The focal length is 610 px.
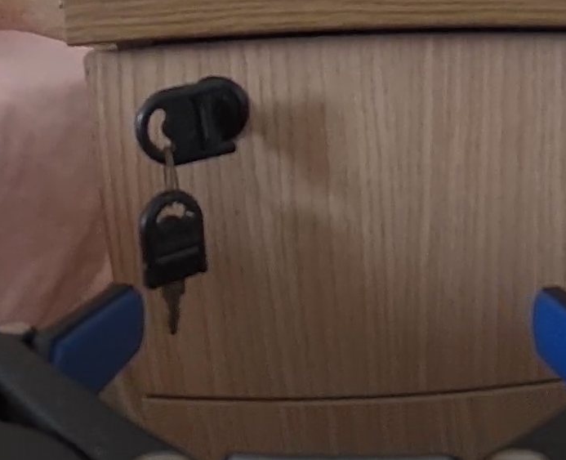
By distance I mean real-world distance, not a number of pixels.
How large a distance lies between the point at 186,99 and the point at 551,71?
4.68 inches

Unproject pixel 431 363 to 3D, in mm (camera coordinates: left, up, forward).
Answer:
(-56, -53, 226)

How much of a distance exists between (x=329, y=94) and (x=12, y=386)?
0.461 ft

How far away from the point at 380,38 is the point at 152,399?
0.167 metres

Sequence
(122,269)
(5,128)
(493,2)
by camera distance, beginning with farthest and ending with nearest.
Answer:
(5,128) > (122,269) > (493,2)

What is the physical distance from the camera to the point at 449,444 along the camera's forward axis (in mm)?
242

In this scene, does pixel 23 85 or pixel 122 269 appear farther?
pixel 23 85

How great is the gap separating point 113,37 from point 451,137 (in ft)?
0.383

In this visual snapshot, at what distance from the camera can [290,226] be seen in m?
0.209

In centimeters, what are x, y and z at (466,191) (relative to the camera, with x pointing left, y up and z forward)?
(-6.2, 1.2, 20.0)

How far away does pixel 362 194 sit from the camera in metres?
0.203

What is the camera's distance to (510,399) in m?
0.232

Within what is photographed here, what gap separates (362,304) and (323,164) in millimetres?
54

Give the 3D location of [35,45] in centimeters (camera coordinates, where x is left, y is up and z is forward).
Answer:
(19.2, 13.4, 42.0)

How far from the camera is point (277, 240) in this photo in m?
0.211

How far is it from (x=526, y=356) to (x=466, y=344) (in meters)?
0.027

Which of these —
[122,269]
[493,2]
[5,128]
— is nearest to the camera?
[493,2]

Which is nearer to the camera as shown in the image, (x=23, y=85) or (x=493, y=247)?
(x=493, y=247)

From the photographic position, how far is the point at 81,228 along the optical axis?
1.226ft

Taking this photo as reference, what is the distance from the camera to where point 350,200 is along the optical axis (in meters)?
0.204

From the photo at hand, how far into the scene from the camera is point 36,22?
494 mm

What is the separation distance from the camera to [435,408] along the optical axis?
9.24 inches
